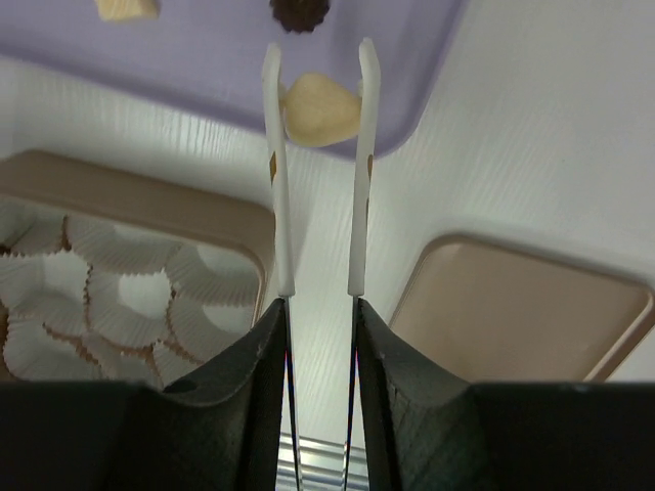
Which is nearer to the camera, would you say: the cream chocolate at (319, 110) or the point at (166, 27)? Answer: cream chocolate at (319, 110)
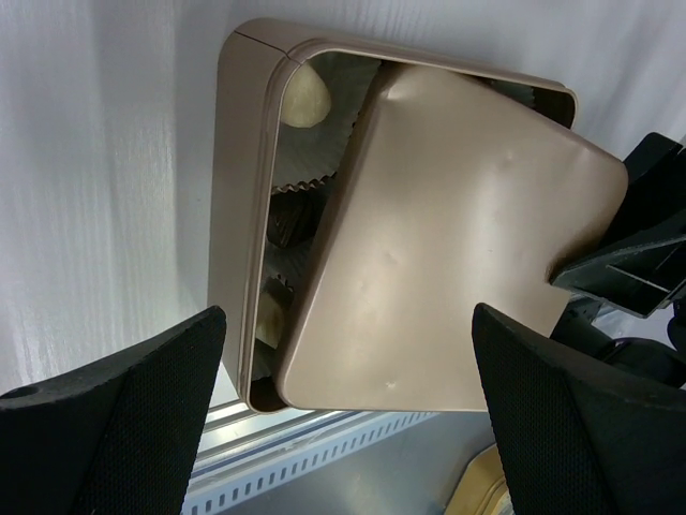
Which is nearer to the camera, would you say: the flat brown square lid at (461, 246) or the tan square metal tin at (230, 215)? Answer: tan square metal tin
